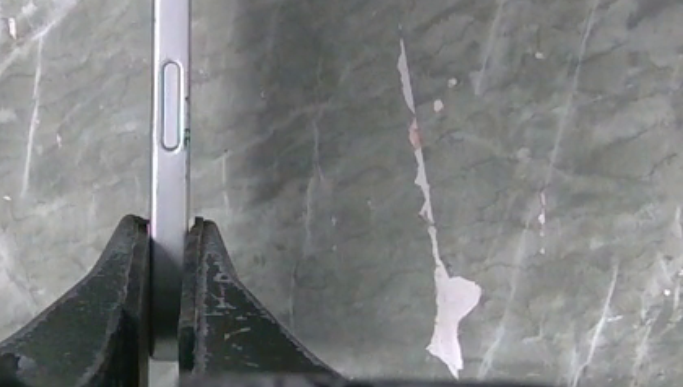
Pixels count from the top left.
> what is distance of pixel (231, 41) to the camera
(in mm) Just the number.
240
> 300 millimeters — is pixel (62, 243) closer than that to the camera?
Yes
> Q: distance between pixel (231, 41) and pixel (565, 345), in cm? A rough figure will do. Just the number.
15
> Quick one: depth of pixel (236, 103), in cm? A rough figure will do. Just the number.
24
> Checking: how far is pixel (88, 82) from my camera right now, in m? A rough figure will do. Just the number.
0.24
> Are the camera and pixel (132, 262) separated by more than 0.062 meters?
Yes
